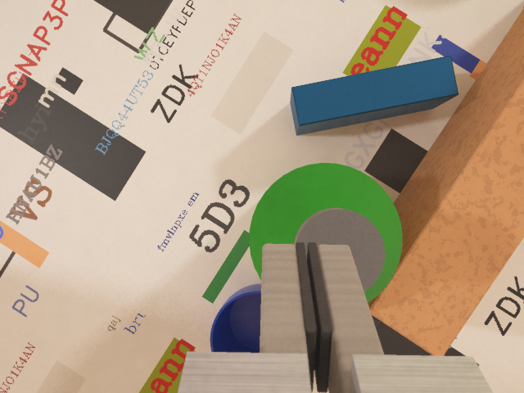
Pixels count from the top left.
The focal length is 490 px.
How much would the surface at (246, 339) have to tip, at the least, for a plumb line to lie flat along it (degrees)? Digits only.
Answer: 89
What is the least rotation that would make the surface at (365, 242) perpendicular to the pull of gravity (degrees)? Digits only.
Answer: 0
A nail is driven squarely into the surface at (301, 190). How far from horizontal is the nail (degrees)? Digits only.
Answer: 31
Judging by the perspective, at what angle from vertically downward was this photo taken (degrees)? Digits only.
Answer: 2
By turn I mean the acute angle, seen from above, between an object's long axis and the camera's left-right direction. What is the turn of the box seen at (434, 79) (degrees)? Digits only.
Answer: 11
